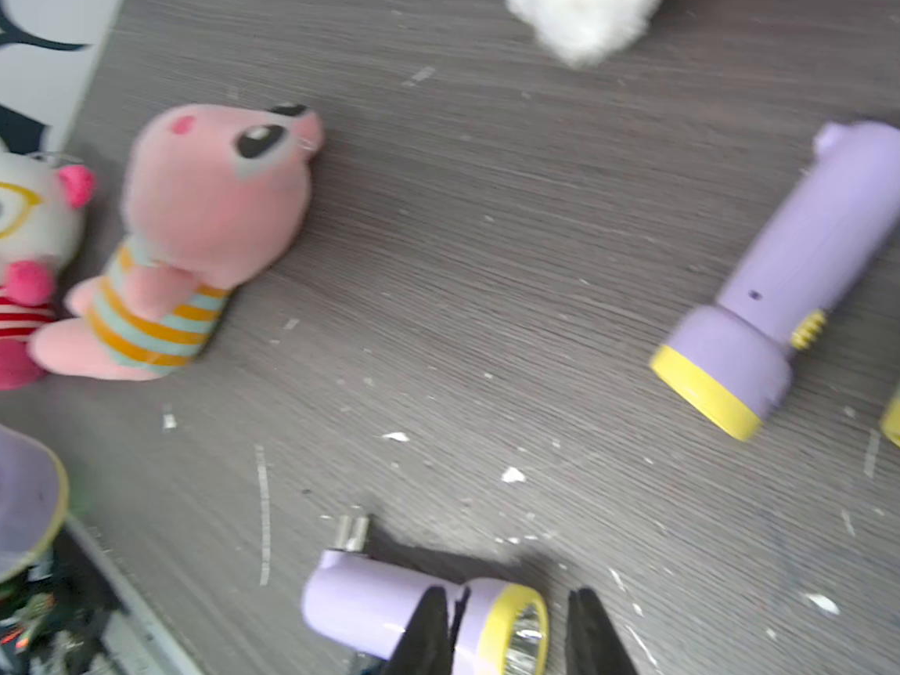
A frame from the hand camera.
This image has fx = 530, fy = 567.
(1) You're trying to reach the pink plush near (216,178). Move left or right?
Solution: With respect to the fingers, the pink plush near (216,178) is located on the left.
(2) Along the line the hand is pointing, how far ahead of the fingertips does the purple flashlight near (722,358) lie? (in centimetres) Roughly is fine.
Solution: The axial distance from the jaws to the purple flashlight near (722,358) is 10 centimetres.
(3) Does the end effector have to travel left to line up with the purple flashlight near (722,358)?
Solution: nope
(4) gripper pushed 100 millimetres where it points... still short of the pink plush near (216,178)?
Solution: yep
